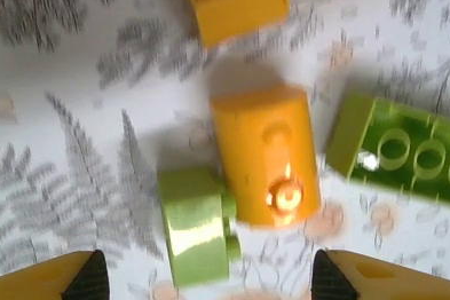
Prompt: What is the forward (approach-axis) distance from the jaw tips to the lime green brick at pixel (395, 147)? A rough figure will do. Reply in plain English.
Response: The axial distance from the jaws to the lime green brick at pixel (395, 147) is 74 mm.

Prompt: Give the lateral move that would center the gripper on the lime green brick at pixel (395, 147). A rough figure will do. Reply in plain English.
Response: Compared with the fingertips, the lime green brick at pixel (395, 147) sits off to the side by 70 mm to the right.

